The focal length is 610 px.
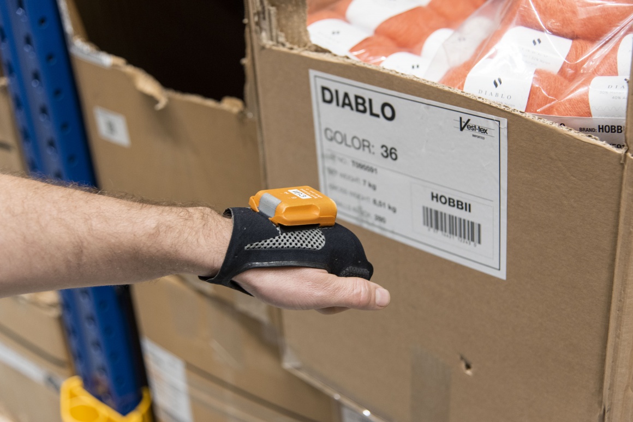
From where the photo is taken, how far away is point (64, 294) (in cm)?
112

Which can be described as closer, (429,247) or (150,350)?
(429,247)

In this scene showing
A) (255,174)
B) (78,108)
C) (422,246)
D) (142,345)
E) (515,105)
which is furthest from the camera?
(142,345)

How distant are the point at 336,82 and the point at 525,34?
166 mm

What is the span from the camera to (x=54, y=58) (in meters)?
0.92

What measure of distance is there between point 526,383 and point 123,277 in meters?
0.37

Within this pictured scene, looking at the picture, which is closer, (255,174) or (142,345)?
(255,174)

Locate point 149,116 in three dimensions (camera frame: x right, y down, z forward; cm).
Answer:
(-22, -13, 81)

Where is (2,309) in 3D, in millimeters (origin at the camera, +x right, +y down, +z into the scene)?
(-637, 201, 1239)

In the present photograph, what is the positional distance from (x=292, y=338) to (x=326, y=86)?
0.34 m

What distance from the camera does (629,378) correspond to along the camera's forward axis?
1.51ft

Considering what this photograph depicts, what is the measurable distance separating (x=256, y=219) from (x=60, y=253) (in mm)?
167

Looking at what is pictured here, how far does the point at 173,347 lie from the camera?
1034mm

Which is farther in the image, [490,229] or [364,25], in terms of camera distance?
[364,25]

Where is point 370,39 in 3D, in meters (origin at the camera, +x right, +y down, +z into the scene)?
(0.05, -0.17, 0.59)

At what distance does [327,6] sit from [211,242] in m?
0.29

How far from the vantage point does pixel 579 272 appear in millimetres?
455

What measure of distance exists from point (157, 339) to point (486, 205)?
75 centimetres

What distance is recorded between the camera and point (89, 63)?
87 cm

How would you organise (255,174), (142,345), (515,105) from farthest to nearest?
(142,345) → (255,174) → (515,105)

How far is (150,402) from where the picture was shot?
124cm

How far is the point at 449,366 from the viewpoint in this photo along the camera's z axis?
0.59 meters

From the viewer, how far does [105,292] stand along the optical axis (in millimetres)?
1097
